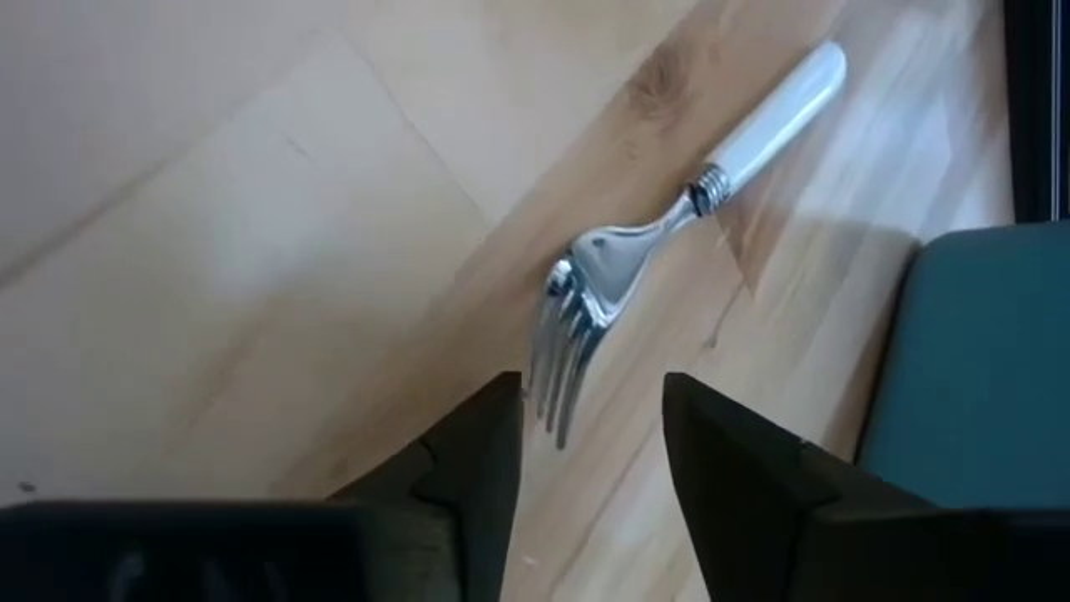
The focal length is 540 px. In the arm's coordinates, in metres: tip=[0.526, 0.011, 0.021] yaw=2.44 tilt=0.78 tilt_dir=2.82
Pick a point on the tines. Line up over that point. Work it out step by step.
Tines: pixel (560, 355)
Where the gripper would land: (542, 380)
Gap right in the picture: about 0.005 m
Gap up in the picture: about 0.005 m
Picture right, in the arm's axes = (cos(yaw), sin(yaw)) = (cos(2.44), sin(2.44)) = (-0.764, 0.645)
Picture up, in the arm's axes = (-sin(yaw), cos(yaw)) = (-0.645, -0.764)
Move = gap right * picture right + gap up * picture up = 0.005 * (-0.764, 0.645) + 0.005 * (-0.645, -0.764) = (-0.007, -0.001) m
New position = tip + move = (0.526, 0.011) + (-0.007, -0.001) = (0.519, 0.010) m
Distance to move = sqrt((-0.007)^2 + (-0.001)^2) = 0.007 m
Lined up to begin with (within 0.02 m)? 0.007 < 0.02, so yes
